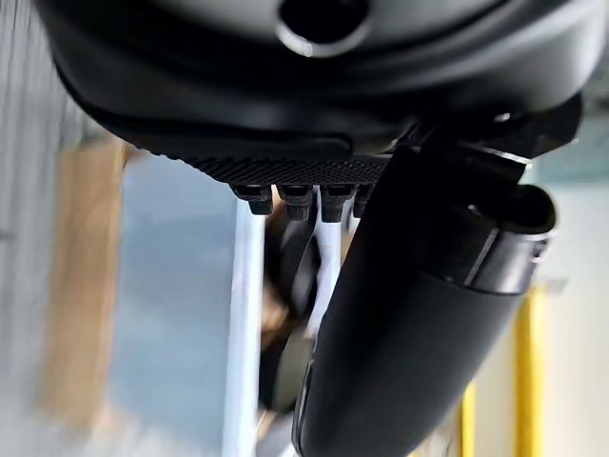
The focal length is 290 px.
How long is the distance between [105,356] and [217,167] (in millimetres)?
534

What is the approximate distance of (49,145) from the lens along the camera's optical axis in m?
0.525

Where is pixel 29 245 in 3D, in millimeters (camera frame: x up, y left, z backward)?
(-11, 506, -499)

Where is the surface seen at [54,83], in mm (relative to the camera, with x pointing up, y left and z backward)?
(291, 495, -532)

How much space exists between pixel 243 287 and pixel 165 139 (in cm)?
31.1

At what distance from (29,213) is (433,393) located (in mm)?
693

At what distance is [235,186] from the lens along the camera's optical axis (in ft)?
0.420

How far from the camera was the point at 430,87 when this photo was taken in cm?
4.8

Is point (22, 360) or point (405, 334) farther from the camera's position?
point (22, 360)

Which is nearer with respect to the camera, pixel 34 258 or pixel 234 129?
pixel 234 129

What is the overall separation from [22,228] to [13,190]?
63mm

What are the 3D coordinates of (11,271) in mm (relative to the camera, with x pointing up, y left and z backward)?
(-55, 516, -476)

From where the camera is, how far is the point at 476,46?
42 millimetres

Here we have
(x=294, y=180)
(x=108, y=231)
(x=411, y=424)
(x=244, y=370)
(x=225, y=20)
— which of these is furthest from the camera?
(x=108, y=231)

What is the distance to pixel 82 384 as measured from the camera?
469 mm

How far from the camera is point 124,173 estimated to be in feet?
1.627

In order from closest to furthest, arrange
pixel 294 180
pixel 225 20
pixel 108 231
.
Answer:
pixel 225 20, pixel 294 180, pixel 108 231

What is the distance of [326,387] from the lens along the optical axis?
0.068m

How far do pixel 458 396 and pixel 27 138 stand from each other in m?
0.720

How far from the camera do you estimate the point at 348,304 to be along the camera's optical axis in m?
0.061

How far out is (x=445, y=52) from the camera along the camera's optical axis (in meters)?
0.043

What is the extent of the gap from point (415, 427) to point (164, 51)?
86 mm

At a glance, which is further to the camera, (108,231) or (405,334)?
(108,231)
